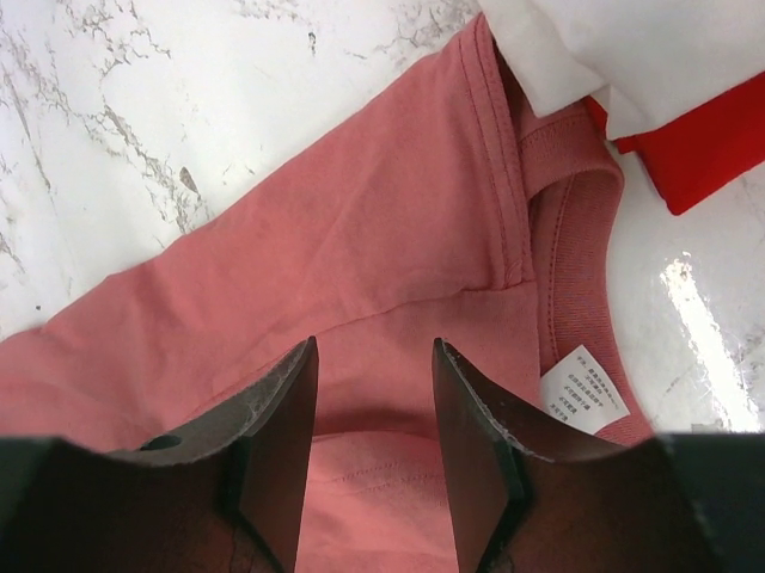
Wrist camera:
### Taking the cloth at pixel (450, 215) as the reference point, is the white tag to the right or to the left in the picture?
right

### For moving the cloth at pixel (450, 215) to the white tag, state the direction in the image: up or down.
down

